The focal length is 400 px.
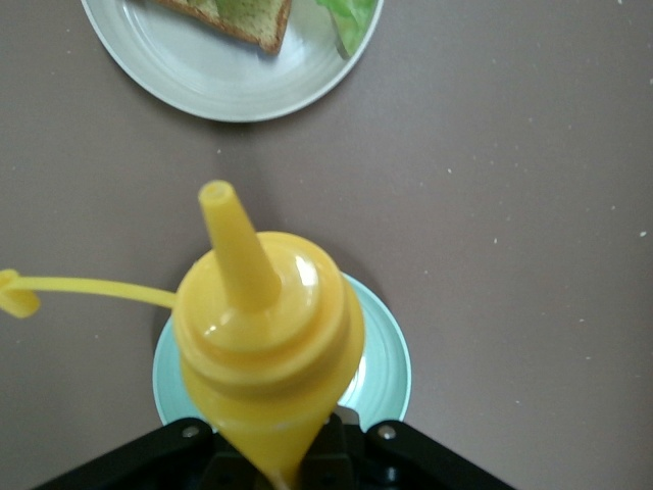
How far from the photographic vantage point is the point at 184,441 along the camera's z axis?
0.345 ft

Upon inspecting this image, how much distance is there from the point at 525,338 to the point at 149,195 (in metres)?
0.33

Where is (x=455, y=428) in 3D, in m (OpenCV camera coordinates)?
(0.113, 0.162, 0.351)

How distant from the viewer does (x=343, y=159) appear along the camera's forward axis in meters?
0.30

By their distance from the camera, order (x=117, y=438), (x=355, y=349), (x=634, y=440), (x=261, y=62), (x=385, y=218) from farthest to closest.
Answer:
(x=634, y=440) → (x=117, y=438) → (x=385, y=218) → (x=261, y=62) → (x=355, y=349)

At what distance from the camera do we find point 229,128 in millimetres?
294

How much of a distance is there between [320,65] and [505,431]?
1.136 ft

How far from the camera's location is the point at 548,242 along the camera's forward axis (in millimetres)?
322

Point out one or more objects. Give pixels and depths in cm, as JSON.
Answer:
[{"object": "yellow squeeze bottle", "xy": [265, 337], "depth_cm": 9.7}]

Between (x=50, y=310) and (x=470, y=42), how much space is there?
38.5cm

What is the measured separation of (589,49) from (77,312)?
447mm

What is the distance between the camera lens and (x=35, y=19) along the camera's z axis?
0.27 m

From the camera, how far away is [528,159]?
0.31 m

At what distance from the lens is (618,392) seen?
352mm

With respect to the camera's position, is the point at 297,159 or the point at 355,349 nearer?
the point at 355,349

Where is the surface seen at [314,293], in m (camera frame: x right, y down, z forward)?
(-0.004, 0.012, 0.102)

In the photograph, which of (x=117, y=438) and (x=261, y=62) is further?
(x=117, y=438)

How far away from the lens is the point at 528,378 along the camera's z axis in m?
0.34
